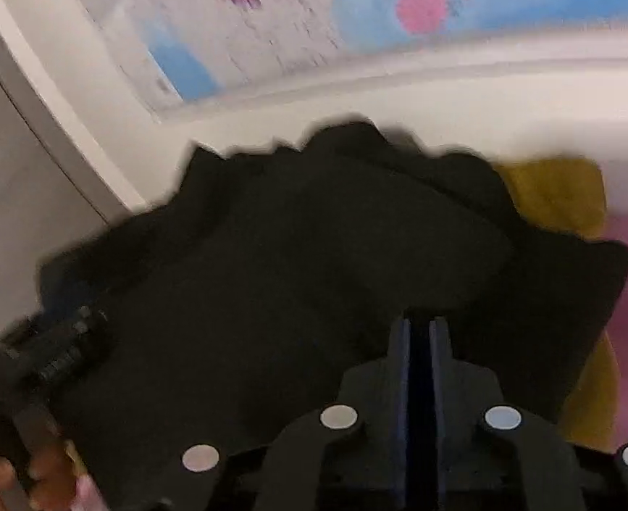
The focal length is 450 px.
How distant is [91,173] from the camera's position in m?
1.23

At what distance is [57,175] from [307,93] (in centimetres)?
114.7

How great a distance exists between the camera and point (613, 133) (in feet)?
0.56

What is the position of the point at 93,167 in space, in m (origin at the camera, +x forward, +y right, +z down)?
(1.224, -0.684, -0.246)

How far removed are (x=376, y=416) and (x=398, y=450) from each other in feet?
0.04

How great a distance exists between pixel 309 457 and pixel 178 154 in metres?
0.68

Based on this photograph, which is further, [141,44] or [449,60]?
[141,44]

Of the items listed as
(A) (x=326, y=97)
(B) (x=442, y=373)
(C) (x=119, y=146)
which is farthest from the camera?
(C) (x=119, y=146)

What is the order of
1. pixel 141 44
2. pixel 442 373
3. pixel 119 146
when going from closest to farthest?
pixel 442 373, pixel 141 44, pixel 119 146

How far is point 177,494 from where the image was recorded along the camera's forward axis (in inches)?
2.53

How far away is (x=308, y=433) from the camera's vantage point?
0.08m

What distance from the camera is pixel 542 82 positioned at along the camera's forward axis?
17.9 cm

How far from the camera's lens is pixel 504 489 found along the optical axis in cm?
6.2

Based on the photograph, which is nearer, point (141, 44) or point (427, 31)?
point (427, 31)

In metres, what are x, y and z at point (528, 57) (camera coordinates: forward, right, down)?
(0.174, 0.095, -0.092)

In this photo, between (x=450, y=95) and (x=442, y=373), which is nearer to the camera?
(x=442, y=373)

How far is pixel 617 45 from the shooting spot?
0.14 metres

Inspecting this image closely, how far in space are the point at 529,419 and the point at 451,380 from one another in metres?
0.02

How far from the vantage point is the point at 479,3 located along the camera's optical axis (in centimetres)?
16.9

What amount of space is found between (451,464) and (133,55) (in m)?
0.59

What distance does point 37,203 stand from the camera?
114.0cm

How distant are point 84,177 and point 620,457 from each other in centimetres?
140.6

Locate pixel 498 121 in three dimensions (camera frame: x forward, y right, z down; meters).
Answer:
(0.218, 0.097, -0.072)
